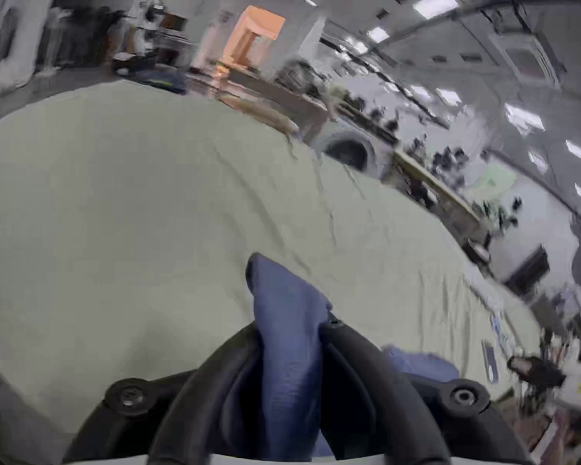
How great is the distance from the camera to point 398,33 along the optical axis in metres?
3.89

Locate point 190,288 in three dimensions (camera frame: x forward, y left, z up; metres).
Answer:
(0.260, 0.129, -0.075)

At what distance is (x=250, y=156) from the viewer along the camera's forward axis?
60.8cm

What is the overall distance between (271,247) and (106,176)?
331 mm

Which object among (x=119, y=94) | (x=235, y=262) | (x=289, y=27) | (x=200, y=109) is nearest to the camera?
(x=235, y=262)

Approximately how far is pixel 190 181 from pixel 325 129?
4.297 feet

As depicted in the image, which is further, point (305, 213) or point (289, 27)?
point (289, 27)

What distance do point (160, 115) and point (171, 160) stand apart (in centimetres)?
26.6

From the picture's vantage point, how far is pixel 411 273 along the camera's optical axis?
561mm

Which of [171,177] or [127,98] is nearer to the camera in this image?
[171,177]

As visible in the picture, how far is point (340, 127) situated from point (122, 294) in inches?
62.06

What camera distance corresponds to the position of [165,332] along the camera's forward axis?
0.688 feet

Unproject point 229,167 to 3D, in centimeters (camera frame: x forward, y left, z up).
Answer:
(50.8, 15.1, 15.9)

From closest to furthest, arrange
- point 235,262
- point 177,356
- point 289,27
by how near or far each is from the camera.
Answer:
point 177,356, point 235,262, point 289,27

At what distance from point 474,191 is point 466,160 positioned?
1.96 m

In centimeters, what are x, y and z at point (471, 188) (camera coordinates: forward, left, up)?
(423.3, -464.9, 102.8)

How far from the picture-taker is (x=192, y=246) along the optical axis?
30.4 centimetres

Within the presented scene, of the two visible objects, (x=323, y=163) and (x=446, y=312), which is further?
(x=323, y=163)

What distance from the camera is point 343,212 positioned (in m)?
0.63

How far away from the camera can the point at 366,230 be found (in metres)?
0.62

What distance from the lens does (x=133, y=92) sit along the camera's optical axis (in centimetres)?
53.9

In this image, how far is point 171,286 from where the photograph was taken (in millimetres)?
248

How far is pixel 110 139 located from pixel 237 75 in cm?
133.1
